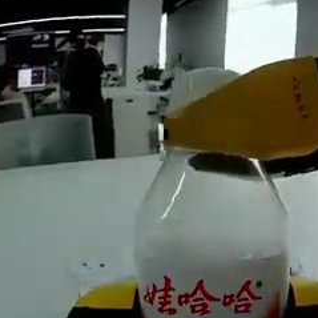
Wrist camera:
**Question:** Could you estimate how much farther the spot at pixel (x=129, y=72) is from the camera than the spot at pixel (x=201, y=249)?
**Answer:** 5.199 m

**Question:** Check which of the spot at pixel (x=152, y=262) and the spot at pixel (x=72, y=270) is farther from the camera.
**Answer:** the spot at pixel (x=72, y=270)

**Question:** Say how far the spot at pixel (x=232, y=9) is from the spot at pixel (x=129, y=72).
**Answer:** 2.265 m

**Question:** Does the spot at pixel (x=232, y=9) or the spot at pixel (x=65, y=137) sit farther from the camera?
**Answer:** the spot at pixel (x=232, y=9)

